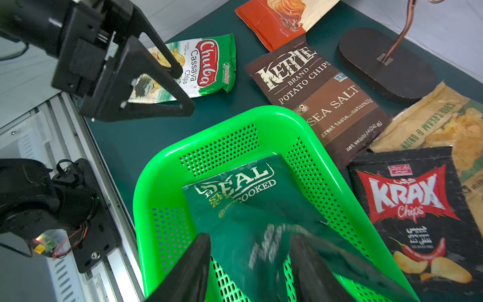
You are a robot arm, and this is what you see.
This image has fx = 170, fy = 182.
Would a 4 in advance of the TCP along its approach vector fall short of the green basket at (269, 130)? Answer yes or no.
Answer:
Yes
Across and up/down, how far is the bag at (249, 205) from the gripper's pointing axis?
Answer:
0.1 in right and 3.1 in down
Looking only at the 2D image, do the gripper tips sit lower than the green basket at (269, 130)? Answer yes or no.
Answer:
Yes
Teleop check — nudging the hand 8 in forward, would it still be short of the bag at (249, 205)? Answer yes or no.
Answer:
No
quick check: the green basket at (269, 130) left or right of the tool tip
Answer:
Right
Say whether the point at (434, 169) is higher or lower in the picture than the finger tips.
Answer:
Higher
